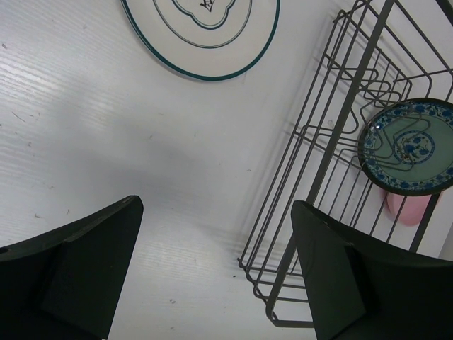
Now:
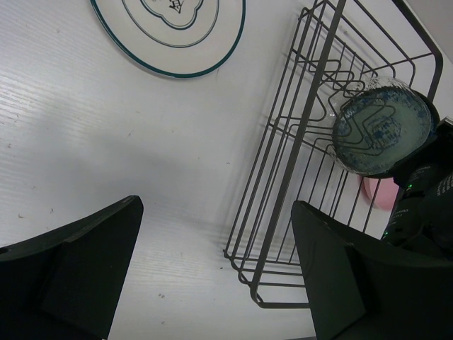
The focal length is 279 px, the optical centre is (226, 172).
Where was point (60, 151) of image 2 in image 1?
[79, 151]
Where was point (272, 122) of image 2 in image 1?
[298, 131]
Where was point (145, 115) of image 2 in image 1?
[168, 118]
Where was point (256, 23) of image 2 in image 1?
[289, 24]
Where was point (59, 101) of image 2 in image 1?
[81, 100]
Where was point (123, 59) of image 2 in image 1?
[149, 59]
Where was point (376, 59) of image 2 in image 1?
[412, 67]
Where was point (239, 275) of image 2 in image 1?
[254, 289]
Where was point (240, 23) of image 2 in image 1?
[272, 24]
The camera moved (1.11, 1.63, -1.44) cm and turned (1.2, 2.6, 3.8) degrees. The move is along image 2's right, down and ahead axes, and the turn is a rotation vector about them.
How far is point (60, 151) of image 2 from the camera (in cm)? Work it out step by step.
In image 1: (79, 151)
Lens distortion: small
Corrected for the turn = (79, 151) rotated by (-1.2, -2.6, -3.8) degrees = (62, 167)
Parallax in y = 167 - 151 = 16 px
Pixels from centre = 167 - 172 = -5 px
Depth = (focal length * move down - pixels from centre * move ahead) / parallax = (279 * 1.63 - (-5) * (-1.44)) / 16 = (454.77 - 7.2) / 16 = 447.57 / 16 = 28.0 cm
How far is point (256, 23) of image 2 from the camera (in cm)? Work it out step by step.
In image 1: (289, 24)
Lens distortion: small
Corrected for the turn = (289, 24) rotated by (-1.2, -2.6, -3.8) degrees = (266, 29)
Parallax in x = 266 - 256 = 10 px
Pixels from centre = 266 - 226 = 40 px
Depth = (focal length * move right - pixels from centre * move ahead) / parallax = (279 * 1.11 - 40 * (-1.44)) / 10 = (309.69 - (-57.6)) / 10 = 367.29 / 10 = 36.7 cm
